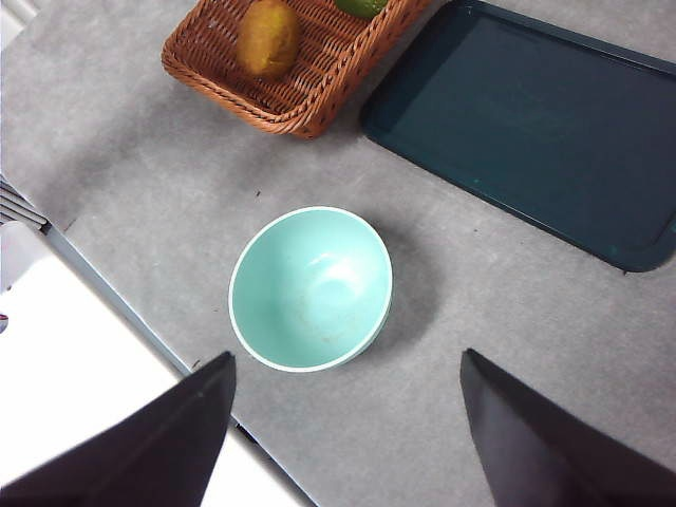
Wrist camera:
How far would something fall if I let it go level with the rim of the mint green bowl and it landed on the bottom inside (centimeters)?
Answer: 5.7cm
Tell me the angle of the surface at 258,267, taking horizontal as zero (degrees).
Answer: 78°
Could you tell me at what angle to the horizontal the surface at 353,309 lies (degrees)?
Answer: 9°
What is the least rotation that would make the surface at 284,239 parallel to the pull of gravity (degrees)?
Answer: 13°
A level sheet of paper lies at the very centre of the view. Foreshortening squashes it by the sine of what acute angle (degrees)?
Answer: 62°
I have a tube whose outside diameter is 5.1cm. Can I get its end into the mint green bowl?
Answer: yes
